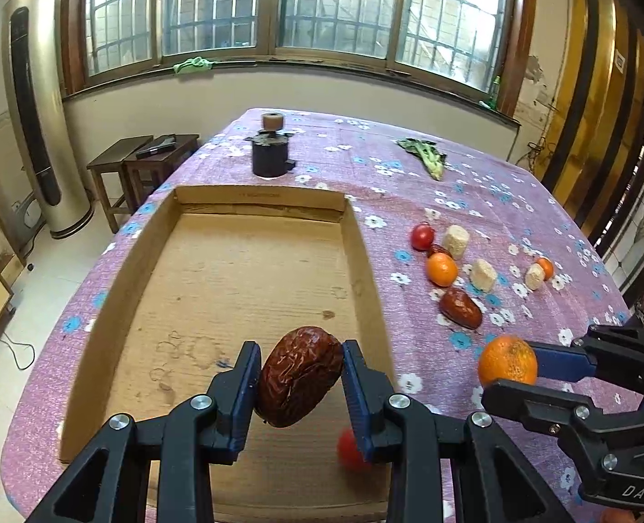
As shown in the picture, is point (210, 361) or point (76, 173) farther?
point (76, 173)

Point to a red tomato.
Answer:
(350, 443)

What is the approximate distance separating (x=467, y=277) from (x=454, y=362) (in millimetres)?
122

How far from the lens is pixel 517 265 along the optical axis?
33.0cm

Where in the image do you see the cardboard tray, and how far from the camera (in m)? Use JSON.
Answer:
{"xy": [240, 197], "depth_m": 0.306}

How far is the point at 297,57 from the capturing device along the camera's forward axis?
1.141m

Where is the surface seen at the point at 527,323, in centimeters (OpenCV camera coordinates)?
(24.4, 6.8, 26.0)

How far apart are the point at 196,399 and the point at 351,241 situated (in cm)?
23.7

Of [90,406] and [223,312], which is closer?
[90,406]

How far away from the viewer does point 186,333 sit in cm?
19.5

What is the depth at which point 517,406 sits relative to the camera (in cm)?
8.4

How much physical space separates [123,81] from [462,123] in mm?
1880

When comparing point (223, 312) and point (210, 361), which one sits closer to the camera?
point (210, 361)

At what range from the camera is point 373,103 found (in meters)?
1.215

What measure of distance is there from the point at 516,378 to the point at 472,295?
0.206 metres

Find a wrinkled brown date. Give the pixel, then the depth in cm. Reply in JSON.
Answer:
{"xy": [298, 374], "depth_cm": 9.8}

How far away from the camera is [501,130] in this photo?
3.977 feet

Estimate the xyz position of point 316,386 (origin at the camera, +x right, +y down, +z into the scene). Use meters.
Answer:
(-0.001, 0.049, 0.103)

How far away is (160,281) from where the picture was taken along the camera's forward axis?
0.230m

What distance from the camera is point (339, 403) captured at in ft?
0.589
